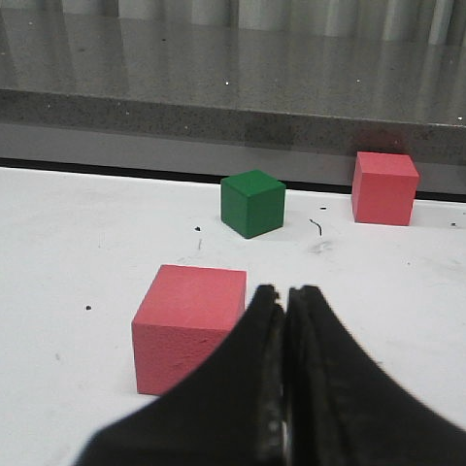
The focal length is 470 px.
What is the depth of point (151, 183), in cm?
56.6
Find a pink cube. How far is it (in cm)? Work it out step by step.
Pixel: (385, 180)
Edges: (383, 223), (387, 153)
Span in the image = sqrt((387 - 383)^2 + (223 - 153)^2) = 70 px
Physical span ≈ 7.9 cm
Distance from the camera = focal length * physical span / span in the image = 470 * 7.9 / 70 = 53.0 cm
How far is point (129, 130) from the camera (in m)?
0.559
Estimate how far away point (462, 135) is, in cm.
54.0
